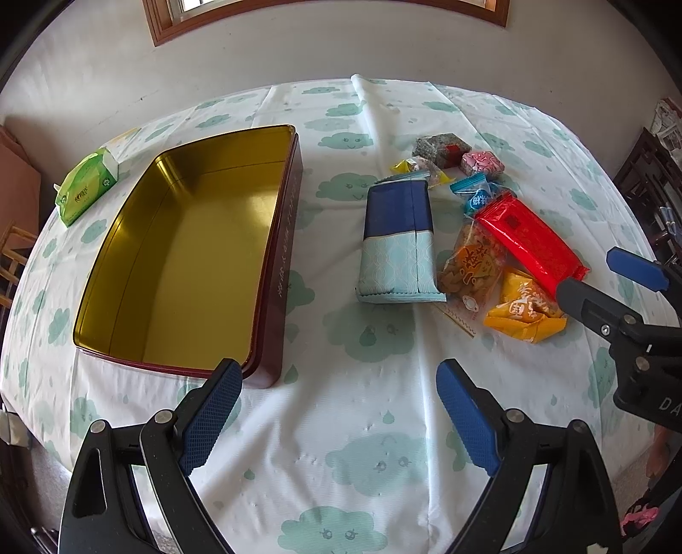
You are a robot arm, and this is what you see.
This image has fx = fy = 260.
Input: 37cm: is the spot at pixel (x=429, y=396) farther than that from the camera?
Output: no
